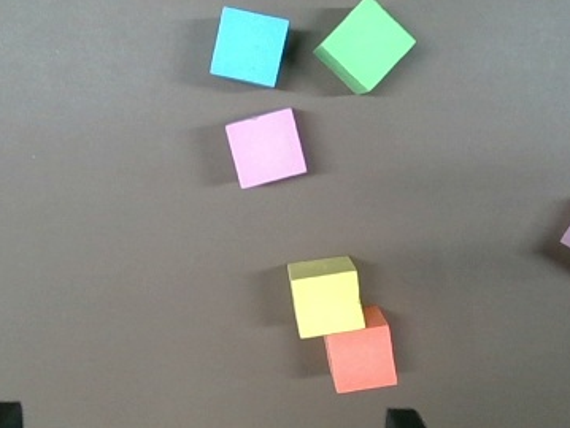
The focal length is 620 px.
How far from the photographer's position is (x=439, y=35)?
605 millimetres

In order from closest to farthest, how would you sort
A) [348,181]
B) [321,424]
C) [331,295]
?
[331,295], [348,181], [321,424]

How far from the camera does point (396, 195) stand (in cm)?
63.2

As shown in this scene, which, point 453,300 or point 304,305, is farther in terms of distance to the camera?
point 453,300

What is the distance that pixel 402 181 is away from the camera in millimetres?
630

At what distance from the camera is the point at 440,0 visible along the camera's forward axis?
600 millimetres

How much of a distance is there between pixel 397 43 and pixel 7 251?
17.25 inches

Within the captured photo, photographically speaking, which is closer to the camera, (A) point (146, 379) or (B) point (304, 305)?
(B) point (304, 305)

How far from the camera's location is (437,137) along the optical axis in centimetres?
62.3

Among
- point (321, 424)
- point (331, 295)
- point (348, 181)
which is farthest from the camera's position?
point (321, 424)

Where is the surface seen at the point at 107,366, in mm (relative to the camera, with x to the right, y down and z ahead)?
(-191, 165, 650)

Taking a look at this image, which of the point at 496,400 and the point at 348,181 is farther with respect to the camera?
the point at 496,400

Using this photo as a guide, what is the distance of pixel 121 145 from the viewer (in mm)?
609

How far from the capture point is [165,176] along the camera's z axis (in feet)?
2.025

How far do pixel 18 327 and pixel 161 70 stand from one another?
311mm

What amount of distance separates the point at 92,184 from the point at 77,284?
10.8 centimetres

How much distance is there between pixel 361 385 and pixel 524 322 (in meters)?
0.194

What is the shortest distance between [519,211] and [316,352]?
0.835ft

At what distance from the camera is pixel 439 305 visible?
655 millimetres

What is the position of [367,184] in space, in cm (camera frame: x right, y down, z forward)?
(8.2, -3.0, 62.9)

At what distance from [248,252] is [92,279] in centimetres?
16.5

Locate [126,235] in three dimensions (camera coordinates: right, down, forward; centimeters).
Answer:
(-16.4, 2.2, 62.6)

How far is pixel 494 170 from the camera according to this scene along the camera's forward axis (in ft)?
2.074
